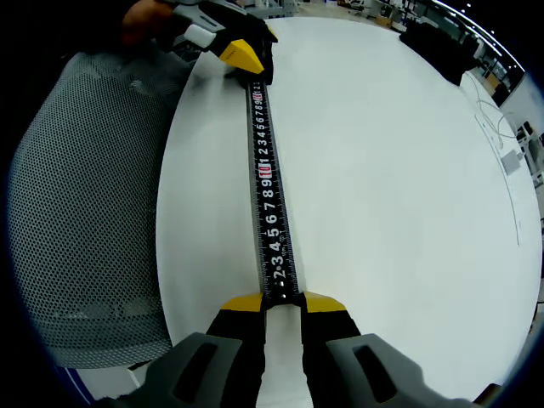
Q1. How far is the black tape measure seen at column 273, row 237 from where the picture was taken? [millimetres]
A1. Roughly 124 mm.

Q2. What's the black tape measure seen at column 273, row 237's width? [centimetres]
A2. Just about 2.3 cm.

